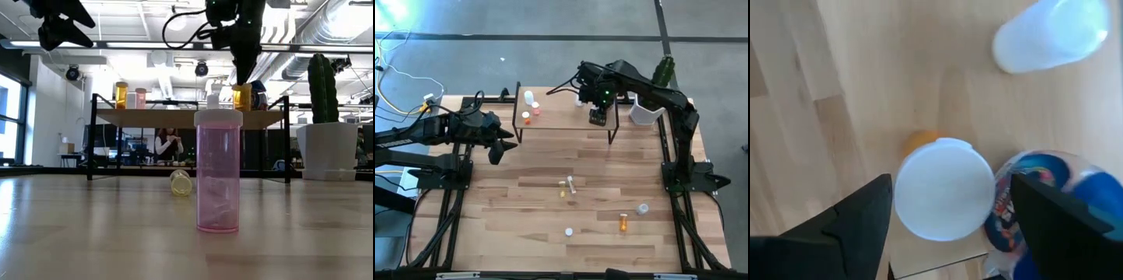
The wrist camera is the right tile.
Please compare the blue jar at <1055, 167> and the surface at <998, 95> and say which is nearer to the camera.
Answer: the blue jar at <1055, 167>
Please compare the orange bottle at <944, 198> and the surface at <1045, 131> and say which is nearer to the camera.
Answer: the orange bottle at <944, 198>
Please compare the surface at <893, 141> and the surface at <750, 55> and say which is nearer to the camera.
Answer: the surface at <893, 141>
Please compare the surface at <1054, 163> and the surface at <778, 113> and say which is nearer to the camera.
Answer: the surface at <1054, 163>
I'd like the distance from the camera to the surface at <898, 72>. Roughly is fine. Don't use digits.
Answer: sixteen centimetres
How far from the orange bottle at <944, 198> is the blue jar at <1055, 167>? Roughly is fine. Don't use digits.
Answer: seven centimetres
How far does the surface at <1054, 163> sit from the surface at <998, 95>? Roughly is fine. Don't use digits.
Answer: six centimetres
